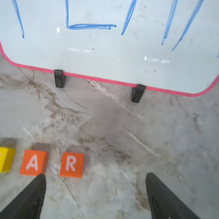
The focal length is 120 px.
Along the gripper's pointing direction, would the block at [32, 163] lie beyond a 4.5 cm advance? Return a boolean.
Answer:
true
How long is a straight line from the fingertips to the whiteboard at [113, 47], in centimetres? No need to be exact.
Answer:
16 cm
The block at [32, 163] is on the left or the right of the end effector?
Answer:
left
